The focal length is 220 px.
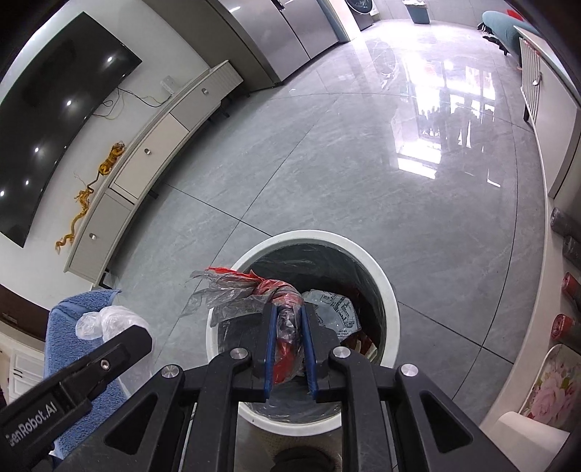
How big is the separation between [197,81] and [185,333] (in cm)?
155.7

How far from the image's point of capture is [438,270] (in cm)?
41.4

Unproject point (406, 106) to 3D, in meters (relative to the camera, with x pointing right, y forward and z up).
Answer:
(0.482, 0.657, 0.587)

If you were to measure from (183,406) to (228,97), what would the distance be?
1.947 meters

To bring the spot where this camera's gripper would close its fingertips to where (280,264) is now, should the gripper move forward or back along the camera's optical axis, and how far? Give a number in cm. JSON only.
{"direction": "forward", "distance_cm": 20.5}

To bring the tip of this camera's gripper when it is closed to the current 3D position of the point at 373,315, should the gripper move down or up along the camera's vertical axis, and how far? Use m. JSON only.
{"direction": "down", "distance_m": 0.064}

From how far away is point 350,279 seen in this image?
327 mm

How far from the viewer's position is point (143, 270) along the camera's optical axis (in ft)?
3.391

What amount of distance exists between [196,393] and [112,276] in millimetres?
1790

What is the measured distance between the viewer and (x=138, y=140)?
1036mm

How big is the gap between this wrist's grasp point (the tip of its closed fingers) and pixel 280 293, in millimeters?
16

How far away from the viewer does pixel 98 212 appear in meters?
1.006

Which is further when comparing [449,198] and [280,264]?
[449,198]

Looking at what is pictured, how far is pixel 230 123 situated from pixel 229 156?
1.525 feet

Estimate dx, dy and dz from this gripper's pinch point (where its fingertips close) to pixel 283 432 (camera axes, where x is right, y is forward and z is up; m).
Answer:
(-0.004, 0.056, -0.159)

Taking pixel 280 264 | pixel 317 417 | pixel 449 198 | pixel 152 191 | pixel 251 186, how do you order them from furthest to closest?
pixel 152 191, pixel 251 186, pixel 449 198, pixel 280 264, pixel 317 417

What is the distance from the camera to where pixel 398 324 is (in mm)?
198

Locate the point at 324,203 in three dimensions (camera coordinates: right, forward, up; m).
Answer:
(0.112, 0.644, 0.144)

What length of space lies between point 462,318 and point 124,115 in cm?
200.5

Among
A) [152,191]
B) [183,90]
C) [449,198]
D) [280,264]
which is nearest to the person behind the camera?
[280,264]

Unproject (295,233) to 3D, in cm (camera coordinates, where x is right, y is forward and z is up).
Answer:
(1.1, 30.4, 2.6)

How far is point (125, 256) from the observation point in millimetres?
1278

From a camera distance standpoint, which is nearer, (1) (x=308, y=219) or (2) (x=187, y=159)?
(1) (x=308, y=219)

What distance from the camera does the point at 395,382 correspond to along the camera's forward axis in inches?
2.69

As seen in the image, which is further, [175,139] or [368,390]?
[175,139]

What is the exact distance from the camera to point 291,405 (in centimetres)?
24.8

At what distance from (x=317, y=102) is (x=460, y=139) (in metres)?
0.720
